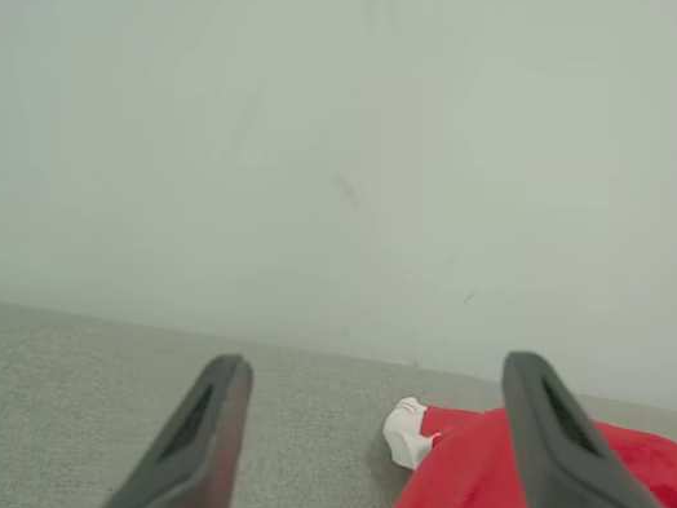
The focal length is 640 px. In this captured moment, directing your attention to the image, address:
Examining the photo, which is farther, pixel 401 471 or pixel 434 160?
pixel 434 160

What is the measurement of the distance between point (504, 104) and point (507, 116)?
0.042 ft

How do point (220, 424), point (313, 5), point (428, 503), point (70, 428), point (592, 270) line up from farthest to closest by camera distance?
point (592, 270)
point (313, 5)
point (70, 428)
point (428, 503)
point (220, 424)

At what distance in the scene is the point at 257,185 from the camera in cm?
59.7

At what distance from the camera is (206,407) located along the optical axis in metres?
0.09

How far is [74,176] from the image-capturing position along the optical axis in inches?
22.52

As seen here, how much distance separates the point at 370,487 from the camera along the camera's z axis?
1.006 feet

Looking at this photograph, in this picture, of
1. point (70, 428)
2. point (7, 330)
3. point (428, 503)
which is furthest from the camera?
point (7, 330)

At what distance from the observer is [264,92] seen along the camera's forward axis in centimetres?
56.6

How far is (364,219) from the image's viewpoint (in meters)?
0.63

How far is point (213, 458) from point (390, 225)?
1.829 feet

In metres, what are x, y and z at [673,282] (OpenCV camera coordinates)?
(0.380, 0.033, 0.707)

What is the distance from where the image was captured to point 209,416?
0.09 metres

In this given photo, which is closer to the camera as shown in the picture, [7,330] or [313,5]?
[7,330]

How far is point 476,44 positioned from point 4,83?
0.41 m

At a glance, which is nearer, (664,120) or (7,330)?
(7,330)

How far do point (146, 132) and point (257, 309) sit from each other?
0.20m

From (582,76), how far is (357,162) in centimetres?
22.9

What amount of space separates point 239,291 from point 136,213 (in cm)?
12.3

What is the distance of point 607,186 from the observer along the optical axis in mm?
651

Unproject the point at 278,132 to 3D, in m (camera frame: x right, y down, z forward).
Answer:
(-0.055, -0.109, 0.582)

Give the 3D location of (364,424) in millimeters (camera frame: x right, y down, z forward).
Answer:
(14, 98, 358)

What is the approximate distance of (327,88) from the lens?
1.878 ft
